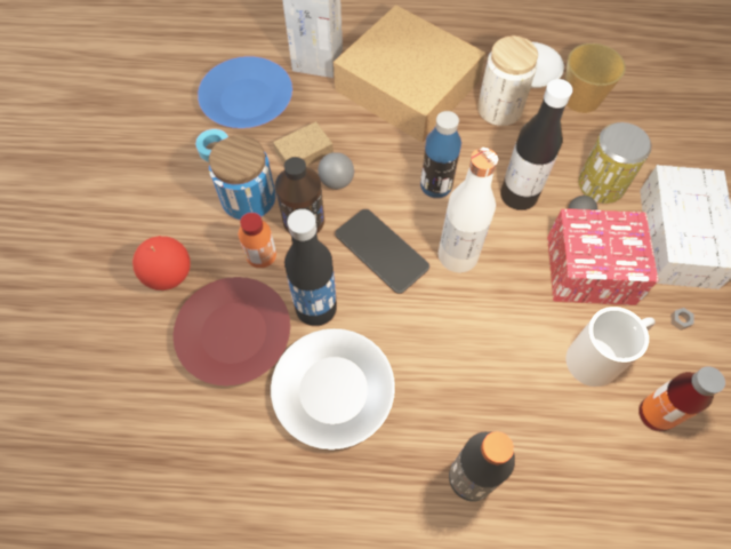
Input: Tell me how far into the scene the can near (615, 161) sits, measured from the camera.
Output: Approximately 89.1 cm
Input: Work out how far the phone near (382, 251) is from the camera's viewpoint.
Output: Approximately 93.3 cm
Input: what is distance of the box near (601, 257) to the camera
Output: Approximately 84.6 cm
